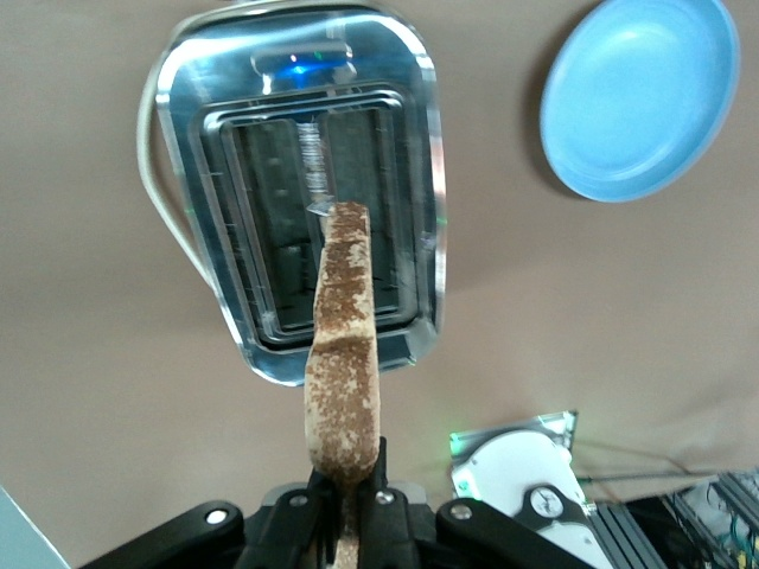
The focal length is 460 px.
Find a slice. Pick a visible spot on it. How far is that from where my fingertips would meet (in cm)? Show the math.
Where the fingertips would meet: pixel (354, 463), depth ~ 16.4 cm
Slice: pixel (342, 345), depth ~ 13.1 cm
Ahead = object depth - fingertip depth = 13.1 - 16.4 = -3.3 cm
Right of the fingertips ~ -0.1 cm
Down from the fingertips ~ -4.6 cm
Straight-line distance = sqrt(ahead**2 + right**2 + down**2) = sqrt((-3.3)**2 + (-0.1)**2 + (-4.6)**2) = 5.7 cm
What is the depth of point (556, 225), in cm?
52.2
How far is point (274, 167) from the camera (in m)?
0.27
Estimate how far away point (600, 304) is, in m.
0.59
